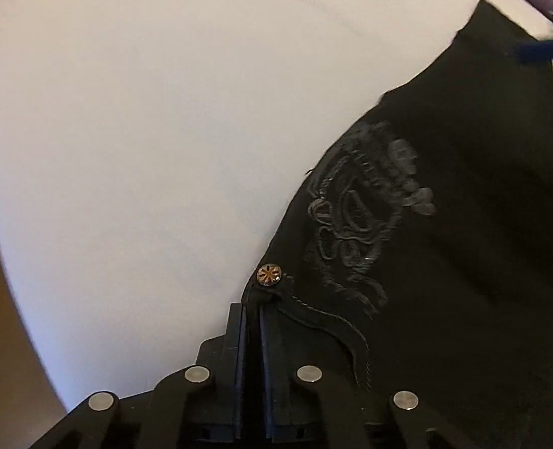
Could you estimate how far the point at (117,105) is from the camera?
22.7 centimetres
What is the depth value of the point at (188,122)?
22.2 centimetres
The point at (186,122) is how far from the camera?
22.2 centimetres
Estimate depth: the point at (246,78).
23.9 centimetres
Camera-to-point at (348,13) range?
27.5 centimetres
If I drew a straight line from the point at (117,105) to the point at (188,122), how long would it be?
7.2 centimetres
